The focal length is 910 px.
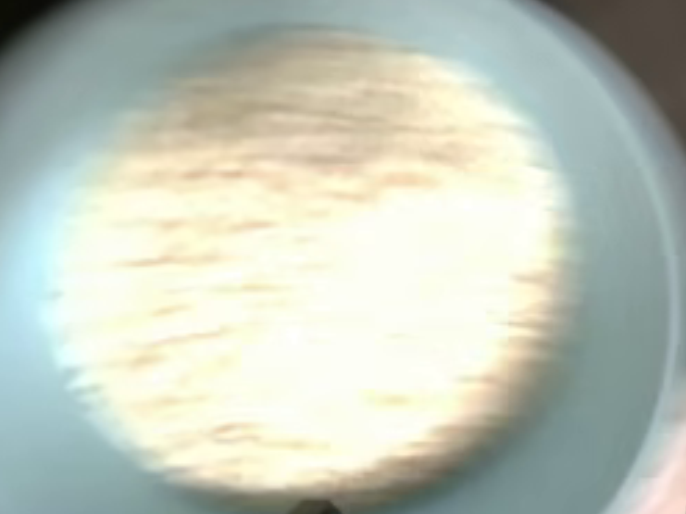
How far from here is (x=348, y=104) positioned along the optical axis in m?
0.176

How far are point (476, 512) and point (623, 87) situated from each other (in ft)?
0.305

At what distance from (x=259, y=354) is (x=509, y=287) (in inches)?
2.03

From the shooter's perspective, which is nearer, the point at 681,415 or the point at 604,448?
the point at 604,448

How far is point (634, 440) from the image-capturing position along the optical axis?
0.174 meters

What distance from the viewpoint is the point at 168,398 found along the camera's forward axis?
0.613ft

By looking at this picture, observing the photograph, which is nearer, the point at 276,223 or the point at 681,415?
the point at 276,223

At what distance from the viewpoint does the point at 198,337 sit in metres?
0.184

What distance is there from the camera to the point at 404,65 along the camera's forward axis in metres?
0.175

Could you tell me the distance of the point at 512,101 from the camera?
0.584 ft

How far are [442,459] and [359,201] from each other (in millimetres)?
57

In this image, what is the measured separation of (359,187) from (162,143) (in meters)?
0.037

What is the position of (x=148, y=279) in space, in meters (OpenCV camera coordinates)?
(-0.036, 0.004, 0.181)

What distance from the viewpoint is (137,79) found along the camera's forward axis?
17.4 centimetres

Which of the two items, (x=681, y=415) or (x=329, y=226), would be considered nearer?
(x=329, y=226)

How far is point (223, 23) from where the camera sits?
17.3 centimetres

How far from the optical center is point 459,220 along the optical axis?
0.181 metres

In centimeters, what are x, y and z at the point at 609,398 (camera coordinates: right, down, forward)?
(5.5, 2.9, 18.0)

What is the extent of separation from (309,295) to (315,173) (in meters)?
0.024

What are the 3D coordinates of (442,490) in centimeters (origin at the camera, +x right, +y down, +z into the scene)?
(2.1, 4.9, 19.0)

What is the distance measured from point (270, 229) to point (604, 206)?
67mm
